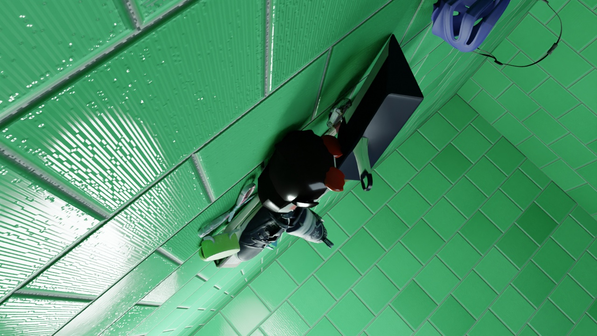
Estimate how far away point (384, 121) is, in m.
0.742
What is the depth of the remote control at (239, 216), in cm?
99.0
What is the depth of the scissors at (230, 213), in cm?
90.0
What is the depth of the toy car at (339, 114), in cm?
89.1
